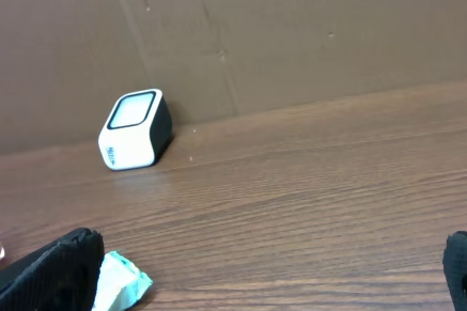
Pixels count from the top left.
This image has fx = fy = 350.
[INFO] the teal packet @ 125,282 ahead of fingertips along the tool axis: 5.7 in
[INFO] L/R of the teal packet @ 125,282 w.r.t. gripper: left
